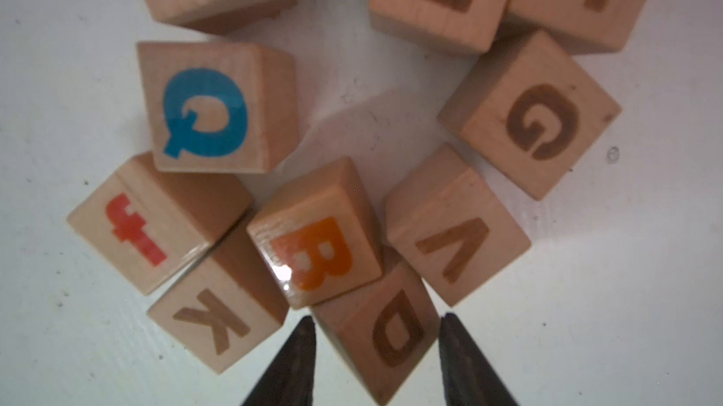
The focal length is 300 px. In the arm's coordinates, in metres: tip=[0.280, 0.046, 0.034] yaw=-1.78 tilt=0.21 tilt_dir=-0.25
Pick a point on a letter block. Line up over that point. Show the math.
Letter block: pixel (528, 110)
Where the gripper would land: (384, 331)
Offset right in the picture ≈ 0.037 m
Offset up in the picture ≈ 0.067 m
Picture right, in the arm's axes = (cos(yaw), sin(yaw)) = (cos(-1.78), sin(-1.78)) = (-0.208, -0.978)
Picture up, in the arm's axes = (-sin(yaw), cos(yaw)) = (0.978, -0.208)
Move = offset right * picture right + offset up * picture up = 0.037 * (-0.208, -0.978) + 0.067 * (0.978, -0.208) = (0.058, -0.050) m
New position = tip + move = (0.280, 0.046) + (0.058, -0.050) = (0.338, -0.004) m
Length of the move = sqrt(0.058^2 + (-0.050)^2) = 0.077 m
Lined up to begin with (within 0.02 m)? 0.077 >= 0.02, so no
